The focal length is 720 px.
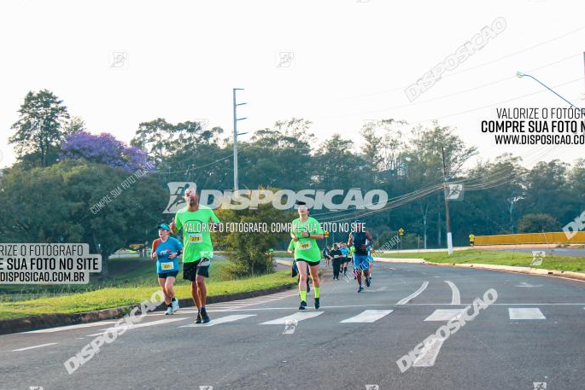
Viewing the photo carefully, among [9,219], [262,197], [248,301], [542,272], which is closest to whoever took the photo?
[248,301]

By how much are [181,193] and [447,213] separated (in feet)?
101

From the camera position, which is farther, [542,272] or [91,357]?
[542,272]

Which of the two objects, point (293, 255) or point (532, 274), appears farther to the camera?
point (532, 274)

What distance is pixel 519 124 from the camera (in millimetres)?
39249

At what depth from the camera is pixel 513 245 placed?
245 feet

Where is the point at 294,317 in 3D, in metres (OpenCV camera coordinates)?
(0.03, 2.21, 12.91)

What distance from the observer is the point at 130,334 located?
34.5 feet

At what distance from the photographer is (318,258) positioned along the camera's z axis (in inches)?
588

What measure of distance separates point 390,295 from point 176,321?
25.0 feet

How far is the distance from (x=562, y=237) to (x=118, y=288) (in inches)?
2250

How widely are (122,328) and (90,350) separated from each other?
2.82 m

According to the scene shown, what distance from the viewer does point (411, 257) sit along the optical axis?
65.9m

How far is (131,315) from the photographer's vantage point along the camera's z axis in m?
15.0

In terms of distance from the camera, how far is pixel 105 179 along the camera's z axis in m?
62.5

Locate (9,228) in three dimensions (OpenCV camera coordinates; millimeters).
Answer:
(-22776, 2687, 57344)

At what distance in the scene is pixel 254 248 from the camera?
40255 millimetres

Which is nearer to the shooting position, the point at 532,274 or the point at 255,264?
the point at 532,274

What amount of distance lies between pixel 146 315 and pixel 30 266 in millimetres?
33486

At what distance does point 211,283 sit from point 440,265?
25437 millimetres

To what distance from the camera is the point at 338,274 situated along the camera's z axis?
1336 inches

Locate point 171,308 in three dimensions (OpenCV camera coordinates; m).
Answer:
(-2.54, 2.38, 14.88)

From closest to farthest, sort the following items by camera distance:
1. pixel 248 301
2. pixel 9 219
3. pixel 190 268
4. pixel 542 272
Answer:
pixel 190 268 < pixel 248 301 < pixel 542 272 < pixel 9 219
